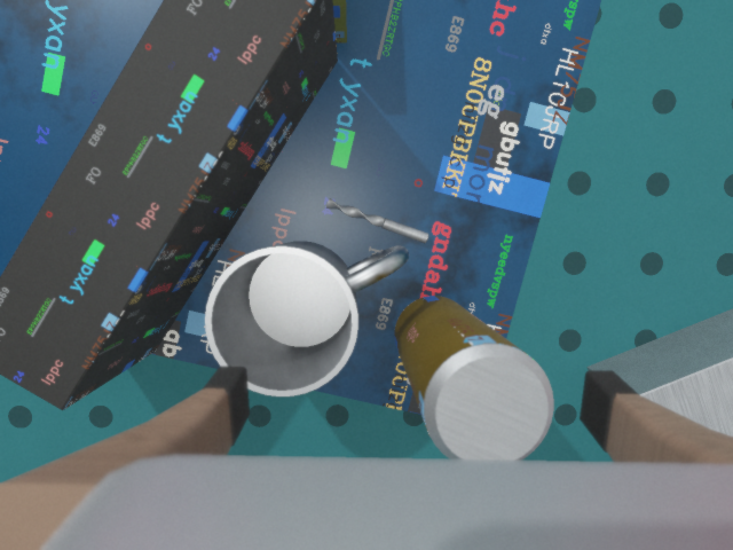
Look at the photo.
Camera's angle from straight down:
6°
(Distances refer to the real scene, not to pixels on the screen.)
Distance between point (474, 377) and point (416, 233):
13.8 cm
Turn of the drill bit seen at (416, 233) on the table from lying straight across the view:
19°
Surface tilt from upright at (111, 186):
90°
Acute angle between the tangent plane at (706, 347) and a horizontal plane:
90°
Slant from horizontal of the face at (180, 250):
90°
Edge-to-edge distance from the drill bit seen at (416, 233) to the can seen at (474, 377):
3.5 cm
